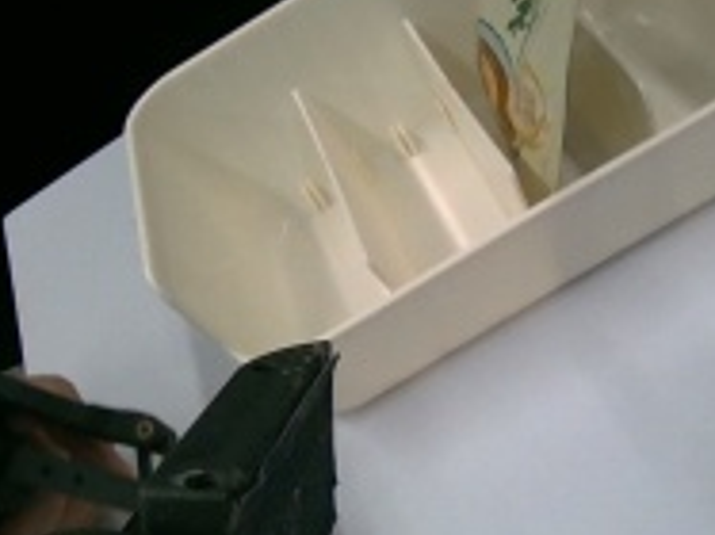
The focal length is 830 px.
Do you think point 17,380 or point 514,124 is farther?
point 514,124

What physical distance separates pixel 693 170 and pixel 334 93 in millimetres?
167

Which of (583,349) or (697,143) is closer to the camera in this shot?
(697,143)

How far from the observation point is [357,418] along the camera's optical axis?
0.324m

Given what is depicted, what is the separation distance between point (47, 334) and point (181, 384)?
112 mm

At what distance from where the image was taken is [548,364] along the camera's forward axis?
0.294 m

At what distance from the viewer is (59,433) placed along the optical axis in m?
0.271

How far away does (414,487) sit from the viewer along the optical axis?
0.955ft

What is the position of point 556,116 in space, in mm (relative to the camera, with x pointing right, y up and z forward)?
(64, 48, 266)

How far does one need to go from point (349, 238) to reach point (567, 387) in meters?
0.142

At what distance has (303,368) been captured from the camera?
0.094 metres

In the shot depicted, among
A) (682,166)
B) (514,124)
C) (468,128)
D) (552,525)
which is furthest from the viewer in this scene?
(468,128)

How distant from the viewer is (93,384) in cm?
41.9

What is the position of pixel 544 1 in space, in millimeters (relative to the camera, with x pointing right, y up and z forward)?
(60, 84, 265)

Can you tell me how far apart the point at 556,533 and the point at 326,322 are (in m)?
0.145

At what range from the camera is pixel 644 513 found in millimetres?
241

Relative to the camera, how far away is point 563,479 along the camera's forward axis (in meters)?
0.262

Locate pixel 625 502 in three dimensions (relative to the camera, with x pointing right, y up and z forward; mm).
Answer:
(83, -73, 246)

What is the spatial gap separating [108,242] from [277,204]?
133mm

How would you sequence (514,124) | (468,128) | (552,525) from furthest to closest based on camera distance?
(468,128), (514,124), (552,525)

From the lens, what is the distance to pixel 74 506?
10.81 inches

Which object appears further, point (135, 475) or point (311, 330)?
point (311, 330)

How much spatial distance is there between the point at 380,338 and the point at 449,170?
4.86 inches
